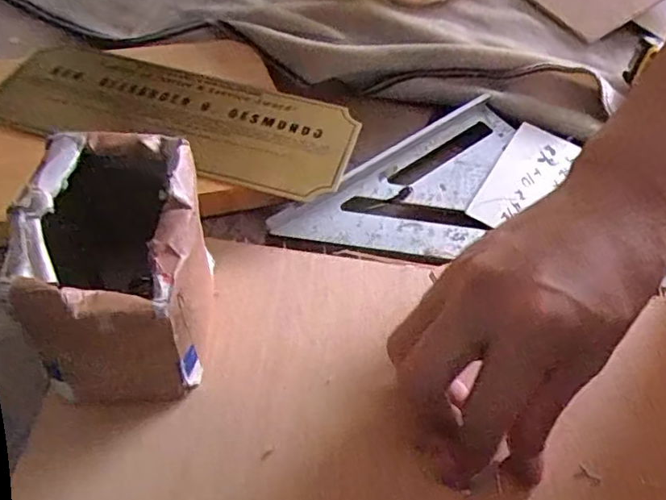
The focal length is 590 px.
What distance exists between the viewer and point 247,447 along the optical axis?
0.859 ft

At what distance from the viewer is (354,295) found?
0.31m

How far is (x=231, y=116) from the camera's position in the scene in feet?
1.21

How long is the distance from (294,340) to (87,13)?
1.104 feet

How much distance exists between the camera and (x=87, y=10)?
46.7 cm

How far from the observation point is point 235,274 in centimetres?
31.5

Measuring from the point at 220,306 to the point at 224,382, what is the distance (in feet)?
0.14

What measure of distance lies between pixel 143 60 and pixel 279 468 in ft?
0.94

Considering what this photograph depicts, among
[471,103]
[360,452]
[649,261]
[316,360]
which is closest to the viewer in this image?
[649,261]

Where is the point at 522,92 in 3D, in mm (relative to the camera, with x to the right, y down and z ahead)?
(131, -109, 409)

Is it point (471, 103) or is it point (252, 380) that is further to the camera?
point (471, 103)

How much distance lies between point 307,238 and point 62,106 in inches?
7.04

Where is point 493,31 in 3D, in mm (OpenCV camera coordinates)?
(131, -179, 480)

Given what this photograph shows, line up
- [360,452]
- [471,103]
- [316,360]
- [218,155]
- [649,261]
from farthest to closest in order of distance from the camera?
[471,103] → [218,155] → [316,360] → [360,452] → [649,261]

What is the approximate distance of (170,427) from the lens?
10.38 inches

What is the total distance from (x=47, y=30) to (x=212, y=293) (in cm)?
29.1

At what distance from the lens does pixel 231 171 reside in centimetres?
34.0

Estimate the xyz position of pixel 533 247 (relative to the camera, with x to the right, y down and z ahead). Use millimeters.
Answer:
(80, -1, 235)

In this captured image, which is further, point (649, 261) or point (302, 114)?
point (302, 114)

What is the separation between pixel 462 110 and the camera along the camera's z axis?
0.39 metres

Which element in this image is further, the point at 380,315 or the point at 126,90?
the point at 126,90

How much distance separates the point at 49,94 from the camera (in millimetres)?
373

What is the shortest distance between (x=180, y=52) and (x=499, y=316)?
0.984ft
